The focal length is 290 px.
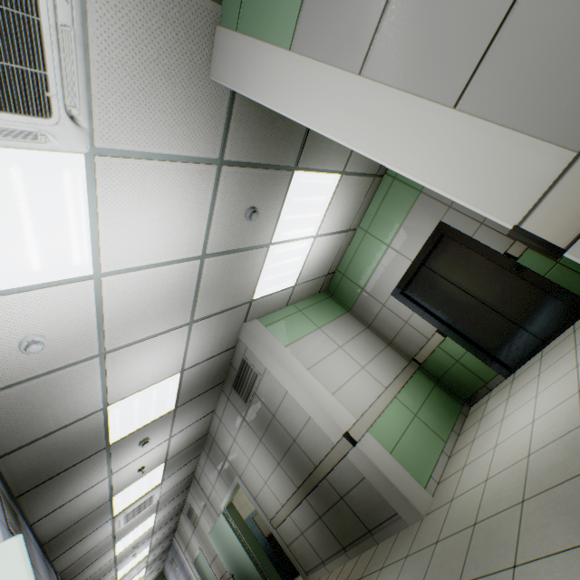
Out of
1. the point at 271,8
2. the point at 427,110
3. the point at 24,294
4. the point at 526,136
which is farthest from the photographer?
the point at 24,294

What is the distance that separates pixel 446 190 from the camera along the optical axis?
126 centimetres

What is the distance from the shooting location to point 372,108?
1.38 metres

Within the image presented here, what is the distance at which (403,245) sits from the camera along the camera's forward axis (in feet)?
16.2

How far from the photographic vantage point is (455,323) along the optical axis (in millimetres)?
4793

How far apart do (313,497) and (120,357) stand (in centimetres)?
359

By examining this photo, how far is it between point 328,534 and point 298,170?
5.29 metres

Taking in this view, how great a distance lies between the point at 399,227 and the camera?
493cm

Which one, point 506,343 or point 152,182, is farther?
point 506,343

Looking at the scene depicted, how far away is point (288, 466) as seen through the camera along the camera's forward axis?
4754 millimetres

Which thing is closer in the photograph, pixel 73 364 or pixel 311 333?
pixel 73 364

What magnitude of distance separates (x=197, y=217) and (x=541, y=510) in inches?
132

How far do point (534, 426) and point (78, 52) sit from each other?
432 centimetres

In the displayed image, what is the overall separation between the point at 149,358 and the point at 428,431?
3.94m

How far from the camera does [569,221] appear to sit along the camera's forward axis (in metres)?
1.01

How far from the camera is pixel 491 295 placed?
4.36m

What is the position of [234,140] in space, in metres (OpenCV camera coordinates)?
(-0.48, -1.29, 2.51)

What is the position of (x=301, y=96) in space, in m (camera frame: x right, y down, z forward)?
(0.06, -1.08, 1.62)

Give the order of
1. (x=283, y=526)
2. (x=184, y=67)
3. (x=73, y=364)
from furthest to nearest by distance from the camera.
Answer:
(x=283, y=526) → (x=73, y=364) → (x=184, y=67)

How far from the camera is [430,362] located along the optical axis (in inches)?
202

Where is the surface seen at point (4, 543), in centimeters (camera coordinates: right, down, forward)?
(-159, 141, 162)

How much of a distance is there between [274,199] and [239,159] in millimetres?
736

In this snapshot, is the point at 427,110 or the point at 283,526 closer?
the point at 427,110
